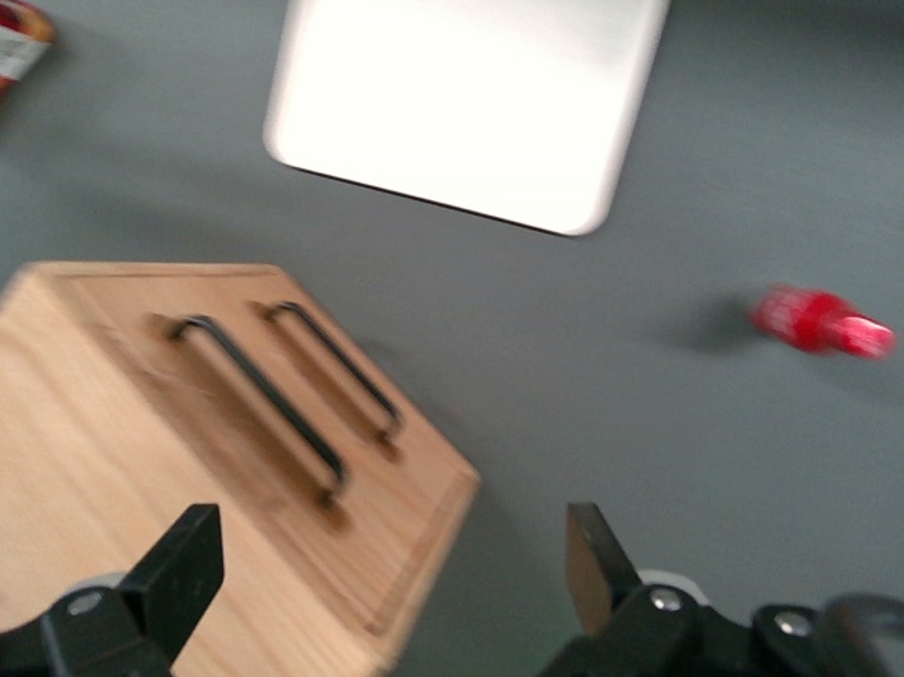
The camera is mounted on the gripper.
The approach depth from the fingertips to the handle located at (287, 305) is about 0.408m.
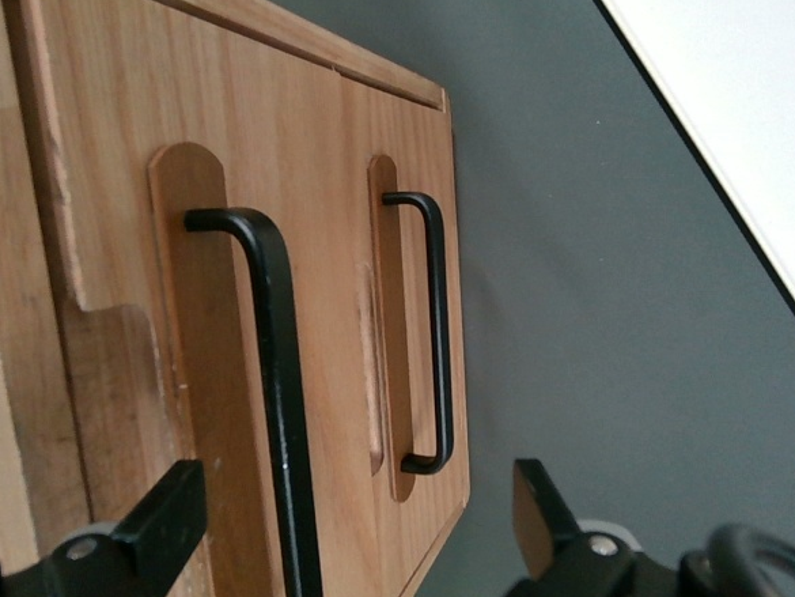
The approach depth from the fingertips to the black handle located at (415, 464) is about 0.154m.
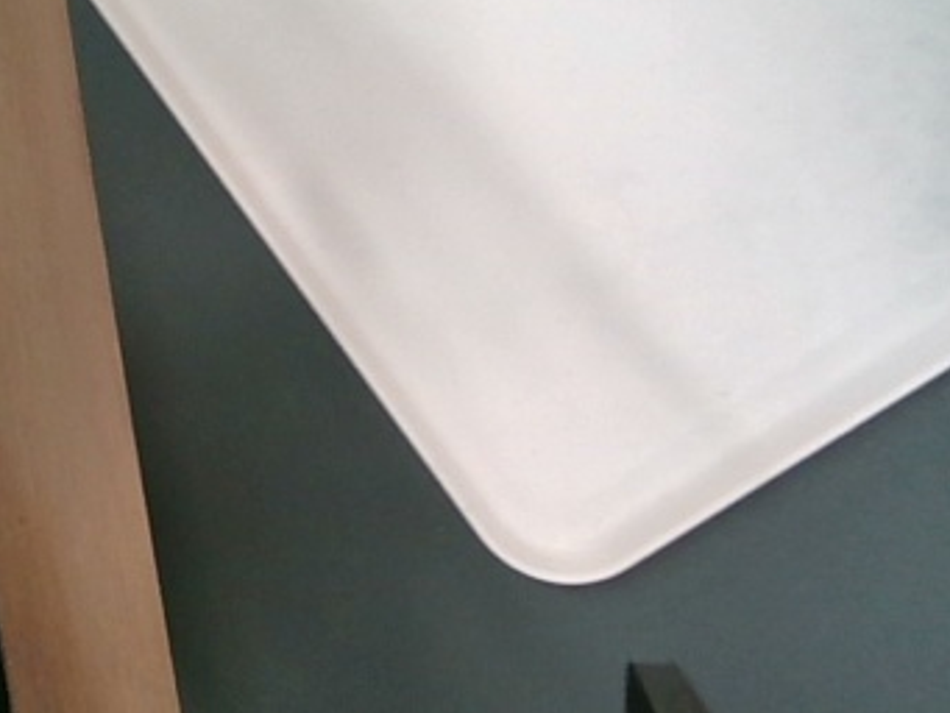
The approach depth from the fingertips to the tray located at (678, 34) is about 0.199m.
